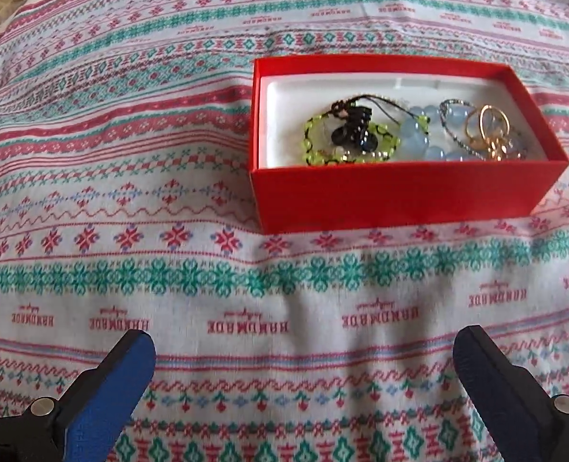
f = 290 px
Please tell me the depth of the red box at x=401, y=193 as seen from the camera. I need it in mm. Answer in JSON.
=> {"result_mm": 171}
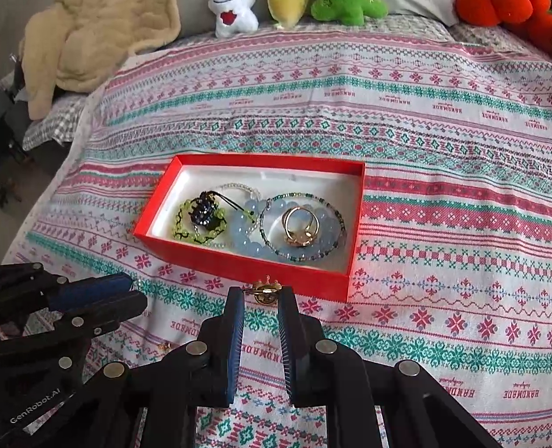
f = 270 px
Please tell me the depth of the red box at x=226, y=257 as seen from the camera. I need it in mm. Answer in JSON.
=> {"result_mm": 186}
